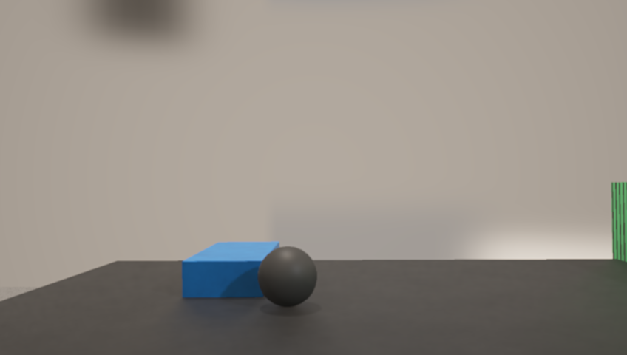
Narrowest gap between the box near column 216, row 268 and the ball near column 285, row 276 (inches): 0.9 in
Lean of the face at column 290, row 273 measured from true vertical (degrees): 15 deg
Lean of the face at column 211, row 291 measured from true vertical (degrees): 0 deg
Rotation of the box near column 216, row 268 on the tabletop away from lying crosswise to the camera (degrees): 88 deg
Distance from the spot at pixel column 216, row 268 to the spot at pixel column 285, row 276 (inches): 4.7 in
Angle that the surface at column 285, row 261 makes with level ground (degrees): 52 deg
